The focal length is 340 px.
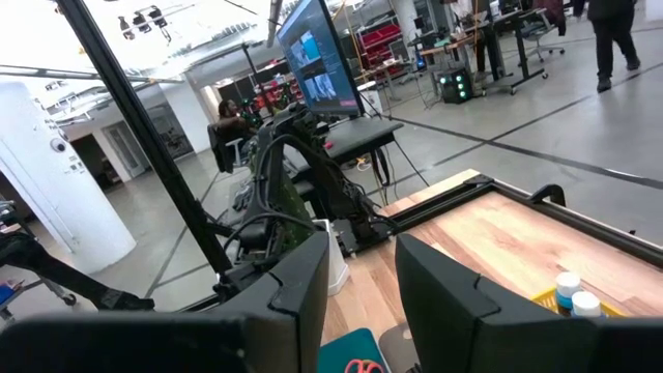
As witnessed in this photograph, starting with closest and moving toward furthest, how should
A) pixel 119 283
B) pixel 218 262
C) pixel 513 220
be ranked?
pixel 513 220
pixel 218 262
pixel 119 283

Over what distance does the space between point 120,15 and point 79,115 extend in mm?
1577

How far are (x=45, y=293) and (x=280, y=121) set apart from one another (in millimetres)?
4218

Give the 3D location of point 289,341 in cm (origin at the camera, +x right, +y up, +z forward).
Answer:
(-0.7, -2.5, 5.5)

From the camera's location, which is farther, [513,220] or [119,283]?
[119,283]

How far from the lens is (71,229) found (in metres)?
3.707

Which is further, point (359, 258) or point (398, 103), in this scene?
point (398, 103)

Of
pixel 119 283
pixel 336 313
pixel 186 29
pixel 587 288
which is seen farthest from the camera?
pixel 186 29

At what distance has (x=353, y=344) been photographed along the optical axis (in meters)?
0.546

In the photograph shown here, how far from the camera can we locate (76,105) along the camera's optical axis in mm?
4625

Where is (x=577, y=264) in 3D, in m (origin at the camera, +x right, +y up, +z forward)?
(0.432, -0.133, 0.585)

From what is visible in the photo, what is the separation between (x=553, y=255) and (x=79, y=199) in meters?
4.512

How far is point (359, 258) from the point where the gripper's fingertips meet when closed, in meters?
0.768

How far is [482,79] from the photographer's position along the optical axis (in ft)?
17.016

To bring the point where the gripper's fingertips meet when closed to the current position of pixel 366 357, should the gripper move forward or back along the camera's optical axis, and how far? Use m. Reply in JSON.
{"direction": "forward", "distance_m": 0.436}

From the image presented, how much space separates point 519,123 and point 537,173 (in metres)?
1.227

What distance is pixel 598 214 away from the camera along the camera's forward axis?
1956mm

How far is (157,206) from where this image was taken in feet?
17.644

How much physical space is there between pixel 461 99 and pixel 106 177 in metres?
5.729

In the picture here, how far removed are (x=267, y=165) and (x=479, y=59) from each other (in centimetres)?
541.2

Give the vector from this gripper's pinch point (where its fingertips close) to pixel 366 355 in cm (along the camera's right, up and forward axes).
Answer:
(4.6, -25.4, 43.7)

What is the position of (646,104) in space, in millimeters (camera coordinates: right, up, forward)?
(2795, 748, 2958)

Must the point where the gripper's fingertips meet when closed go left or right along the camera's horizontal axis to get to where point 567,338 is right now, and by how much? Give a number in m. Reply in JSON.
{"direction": "right", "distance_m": 0.017}

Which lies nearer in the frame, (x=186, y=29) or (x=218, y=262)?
(x=218, y=262)

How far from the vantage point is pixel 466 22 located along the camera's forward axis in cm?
487.2

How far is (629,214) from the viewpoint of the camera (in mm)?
1865

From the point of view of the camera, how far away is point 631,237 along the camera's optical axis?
577 mm
